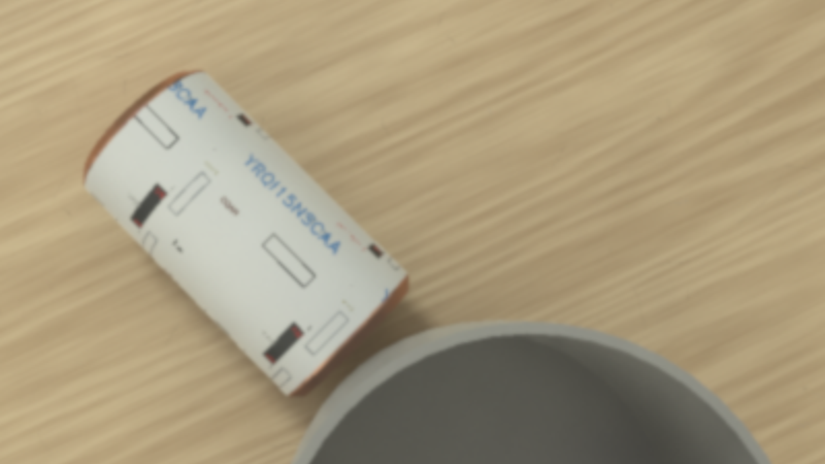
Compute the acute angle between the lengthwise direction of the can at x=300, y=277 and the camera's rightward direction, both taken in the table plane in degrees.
45
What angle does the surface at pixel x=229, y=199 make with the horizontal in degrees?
8
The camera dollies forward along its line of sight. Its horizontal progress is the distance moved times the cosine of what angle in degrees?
84
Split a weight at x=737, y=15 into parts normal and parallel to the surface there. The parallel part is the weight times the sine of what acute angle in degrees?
0
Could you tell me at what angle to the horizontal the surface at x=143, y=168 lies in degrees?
18
